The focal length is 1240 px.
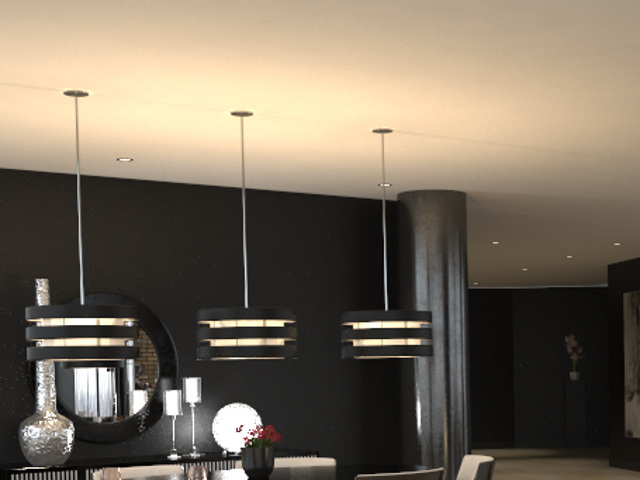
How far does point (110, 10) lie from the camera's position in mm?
5095

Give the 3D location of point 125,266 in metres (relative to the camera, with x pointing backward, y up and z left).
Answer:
(-9.10, -0.21, 1.36)

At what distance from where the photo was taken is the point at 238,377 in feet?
31.0

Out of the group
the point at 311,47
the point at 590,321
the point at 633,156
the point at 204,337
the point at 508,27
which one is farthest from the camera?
the point at 590,321

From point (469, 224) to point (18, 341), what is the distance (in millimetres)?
4866

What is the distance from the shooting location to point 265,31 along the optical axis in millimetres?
5356

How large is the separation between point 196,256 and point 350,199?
1.44m

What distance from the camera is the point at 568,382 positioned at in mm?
20420

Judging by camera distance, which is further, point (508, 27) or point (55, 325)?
point (55, 325)

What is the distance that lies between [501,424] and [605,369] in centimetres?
200

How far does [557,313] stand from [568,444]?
7.34ft

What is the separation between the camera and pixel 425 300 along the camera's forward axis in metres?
9.65

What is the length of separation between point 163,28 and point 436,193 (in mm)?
4669

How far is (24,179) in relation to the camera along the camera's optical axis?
28.9ft

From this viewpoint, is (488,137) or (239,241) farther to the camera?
(239,241)

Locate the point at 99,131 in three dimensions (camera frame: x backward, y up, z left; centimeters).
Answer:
(-750, 60, 125)

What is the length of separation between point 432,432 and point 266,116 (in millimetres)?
3486

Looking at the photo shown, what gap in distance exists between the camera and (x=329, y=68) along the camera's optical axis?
19.5ft

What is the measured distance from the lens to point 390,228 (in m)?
10.3

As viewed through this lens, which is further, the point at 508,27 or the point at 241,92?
the point at 241,92

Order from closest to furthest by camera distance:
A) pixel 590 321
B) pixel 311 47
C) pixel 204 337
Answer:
1. pixel 311 47
2. pixel 204 337
3. pixel 590 321

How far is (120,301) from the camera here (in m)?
9.02

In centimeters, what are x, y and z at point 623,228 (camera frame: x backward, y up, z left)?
(-1240, 13, -305)
